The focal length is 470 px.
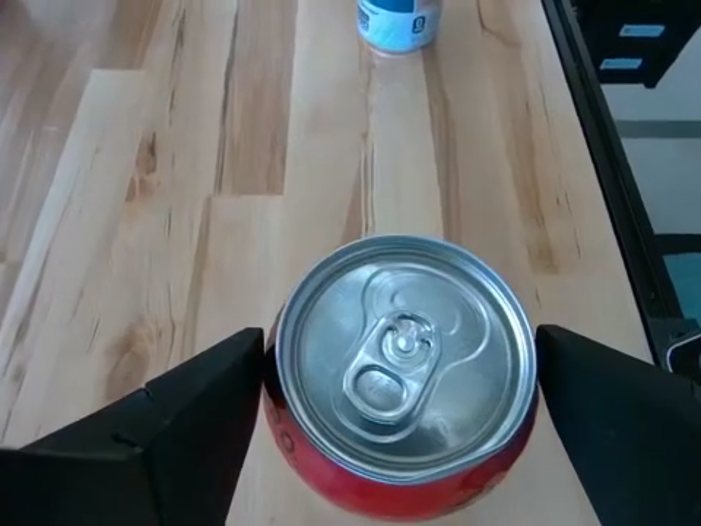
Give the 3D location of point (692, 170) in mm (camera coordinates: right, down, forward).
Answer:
(866, -235, 1167)

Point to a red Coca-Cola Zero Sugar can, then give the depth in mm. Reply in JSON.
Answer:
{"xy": [402, 373], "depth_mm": 100}

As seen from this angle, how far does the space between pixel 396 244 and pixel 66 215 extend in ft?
0.739

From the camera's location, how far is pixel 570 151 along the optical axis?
0.959 feet

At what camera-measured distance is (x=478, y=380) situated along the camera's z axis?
99 millimetres

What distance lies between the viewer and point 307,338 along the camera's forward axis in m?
0.104

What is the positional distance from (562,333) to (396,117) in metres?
0.231

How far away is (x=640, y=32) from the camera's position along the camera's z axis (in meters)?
0.481

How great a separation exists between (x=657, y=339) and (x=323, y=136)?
0.705 ft

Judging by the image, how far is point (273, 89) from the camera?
312mm

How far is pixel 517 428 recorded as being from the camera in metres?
0.093

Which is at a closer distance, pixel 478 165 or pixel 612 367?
pixel 612 367

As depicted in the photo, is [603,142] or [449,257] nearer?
[449,257]

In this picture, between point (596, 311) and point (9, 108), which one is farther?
point (9, 108)

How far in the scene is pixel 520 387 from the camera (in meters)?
0.098

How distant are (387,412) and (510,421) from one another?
25 millimetres

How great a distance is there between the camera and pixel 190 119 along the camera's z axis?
0.978 feet

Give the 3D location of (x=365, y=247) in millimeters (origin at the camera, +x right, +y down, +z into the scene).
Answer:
(4, -4, 111)
